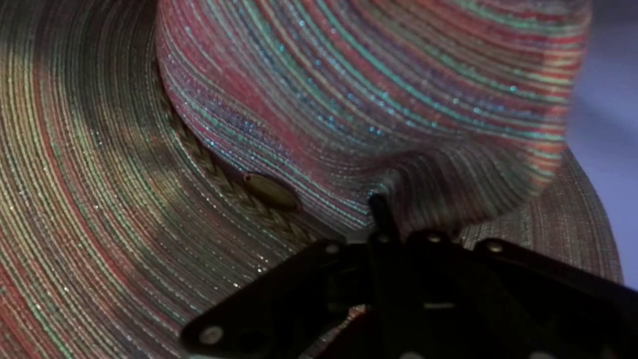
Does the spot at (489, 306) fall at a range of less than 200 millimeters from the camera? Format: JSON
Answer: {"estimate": true}
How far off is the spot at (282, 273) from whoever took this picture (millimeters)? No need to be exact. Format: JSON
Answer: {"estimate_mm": 106}
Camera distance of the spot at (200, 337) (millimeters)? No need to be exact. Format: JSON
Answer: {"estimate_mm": 83}
